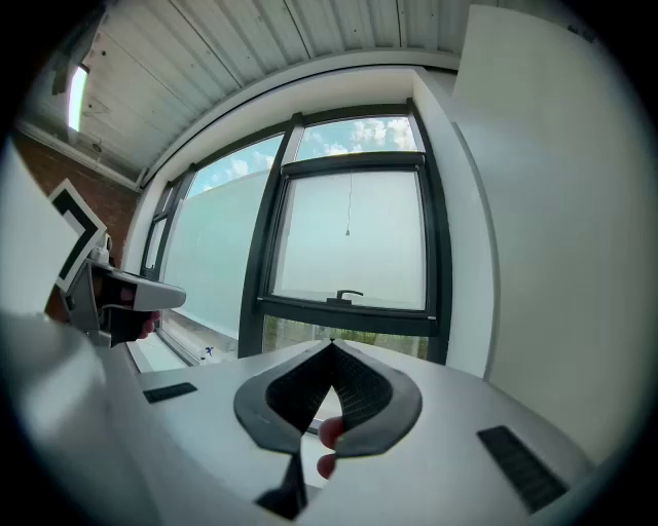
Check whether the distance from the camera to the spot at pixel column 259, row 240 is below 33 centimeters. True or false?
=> false
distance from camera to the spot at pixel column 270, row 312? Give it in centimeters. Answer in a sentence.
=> Measured from the camera, the spot at pixel column 270, row 312 is 74.5 centimeters away.
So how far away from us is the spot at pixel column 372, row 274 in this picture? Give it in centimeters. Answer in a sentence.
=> Along the camera's viewing axis, the spot at pixel column 372, row 274 is 72.1 centimeters out.
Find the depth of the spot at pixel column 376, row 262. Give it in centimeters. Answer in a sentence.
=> Looking through the camera, the spot at pixel column 376, row 262 is about 72.8 centimeters away.
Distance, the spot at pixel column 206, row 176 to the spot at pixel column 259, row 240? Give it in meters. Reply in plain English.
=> Straight-line distance, the spot at pixel column 206, row 176 to the spot at pixel column 259, row 240: 1.480 meters.
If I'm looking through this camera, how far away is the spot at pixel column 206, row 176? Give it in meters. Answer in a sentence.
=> Along the camera's viewing axis, the spot at pixel column 206, row 176 is 1.346 meters out.
